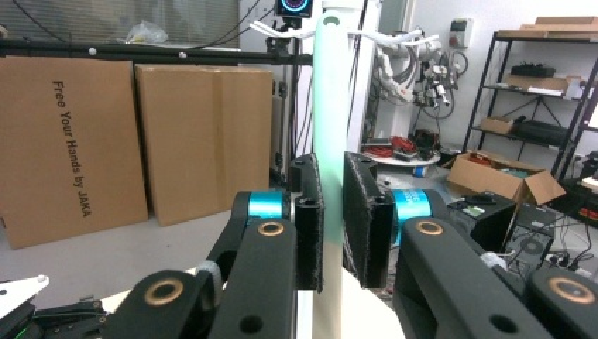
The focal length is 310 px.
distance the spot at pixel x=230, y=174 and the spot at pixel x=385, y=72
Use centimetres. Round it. about 157 centimetres
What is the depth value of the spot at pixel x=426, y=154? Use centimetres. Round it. about 295 centimetres
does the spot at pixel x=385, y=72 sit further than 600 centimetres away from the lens no
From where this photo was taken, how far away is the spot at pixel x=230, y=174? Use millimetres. about 1948 millimetres
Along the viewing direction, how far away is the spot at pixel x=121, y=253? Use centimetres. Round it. about 156 centimetres
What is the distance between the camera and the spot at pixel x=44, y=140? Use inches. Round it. about 55 inches
